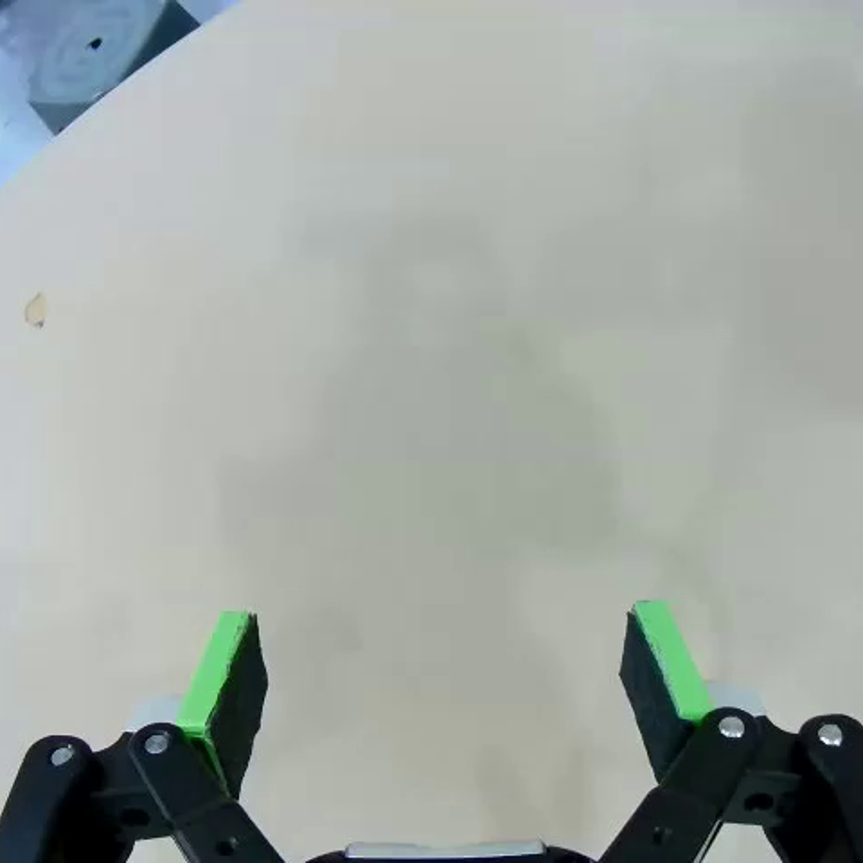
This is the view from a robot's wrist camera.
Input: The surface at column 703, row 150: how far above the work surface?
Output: 0.000 m.
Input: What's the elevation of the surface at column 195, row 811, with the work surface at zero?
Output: 0.173 m.
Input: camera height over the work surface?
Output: 0.250 m.
